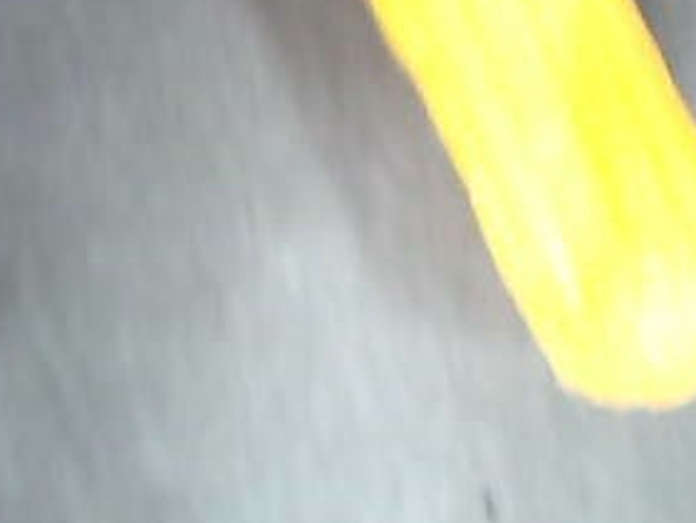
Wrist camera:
Input: Point to the yellow vegetable.
Output: column 536, row 87
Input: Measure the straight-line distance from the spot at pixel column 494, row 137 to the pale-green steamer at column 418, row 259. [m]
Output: I can't see the pale-green steamer here.
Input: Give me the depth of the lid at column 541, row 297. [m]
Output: I don't see any lid in this image.
